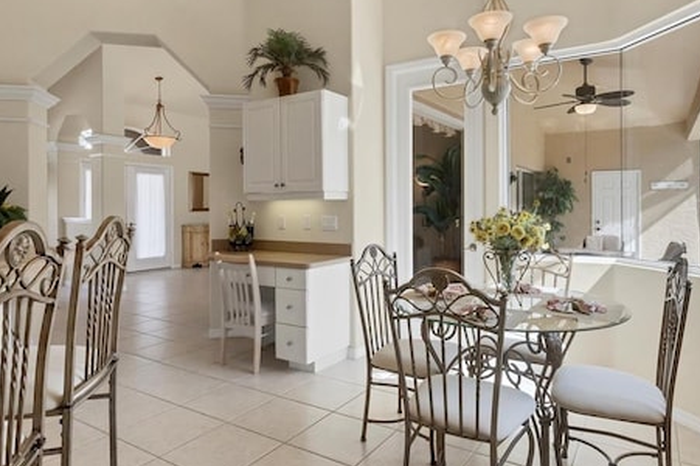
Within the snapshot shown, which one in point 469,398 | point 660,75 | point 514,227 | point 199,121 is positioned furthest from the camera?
point 199,121

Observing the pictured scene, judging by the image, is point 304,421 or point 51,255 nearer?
point 51,255

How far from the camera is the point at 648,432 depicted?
2.77 metres

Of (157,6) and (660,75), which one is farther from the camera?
(157,6)

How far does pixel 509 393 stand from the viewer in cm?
206

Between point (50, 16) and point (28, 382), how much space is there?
4.21 metres

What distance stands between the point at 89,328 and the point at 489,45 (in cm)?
218

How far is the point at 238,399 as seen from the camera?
10.9 feet

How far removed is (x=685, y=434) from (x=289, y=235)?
3242 millimetres

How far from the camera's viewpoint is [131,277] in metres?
9.03

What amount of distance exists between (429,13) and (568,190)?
199cm

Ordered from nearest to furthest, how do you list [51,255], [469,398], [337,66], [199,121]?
[51,255]
[469,398]
[337,66]
[199,121]

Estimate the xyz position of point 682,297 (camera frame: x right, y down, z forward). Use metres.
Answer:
(1.41, 0.27, 1.99)

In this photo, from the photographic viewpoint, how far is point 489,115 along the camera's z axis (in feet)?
13.2

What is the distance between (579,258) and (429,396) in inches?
93.0

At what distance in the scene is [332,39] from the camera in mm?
4052

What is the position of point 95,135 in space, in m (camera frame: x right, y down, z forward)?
(-3.76, -1.45, 6.99)

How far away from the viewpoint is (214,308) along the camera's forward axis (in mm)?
4658

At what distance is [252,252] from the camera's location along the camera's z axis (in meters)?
4.44

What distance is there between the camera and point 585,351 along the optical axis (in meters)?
3.71

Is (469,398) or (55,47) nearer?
(469,398)

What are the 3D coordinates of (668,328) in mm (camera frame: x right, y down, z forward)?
(1473, 438, 2173)

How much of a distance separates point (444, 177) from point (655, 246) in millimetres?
1782
